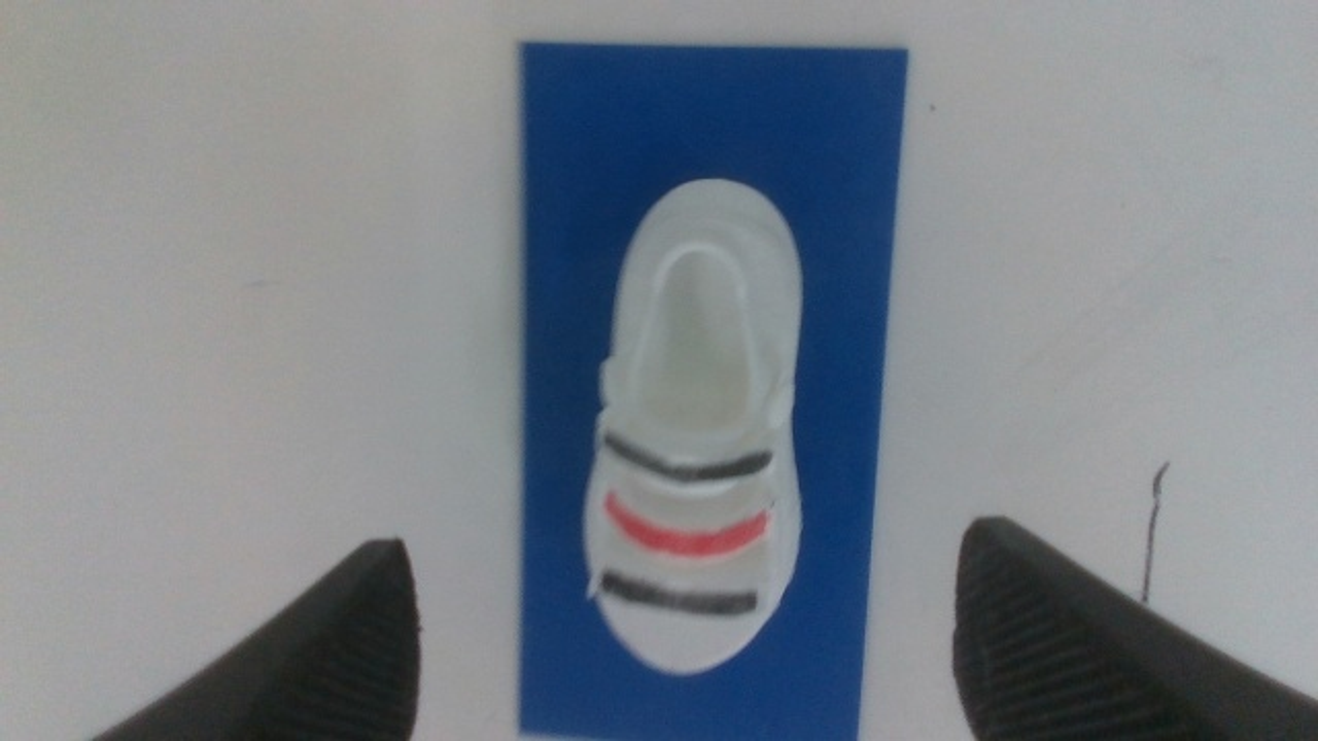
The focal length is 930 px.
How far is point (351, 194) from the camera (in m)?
0.251
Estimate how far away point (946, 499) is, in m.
0.244
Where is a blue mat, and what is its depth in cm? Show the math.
Position in the image: (557, 245)
Endpoints: (525, 391), (881, 393)
Apparent size = √((881 - 525)² + (393 - 391)²) = 356 px
Physical size ≈ 9.5 cm
Depth = focal length · physical size / apparent size = 930 · 9.5 / 356 = 24.8 cm
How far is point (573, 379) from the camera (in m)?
0.251
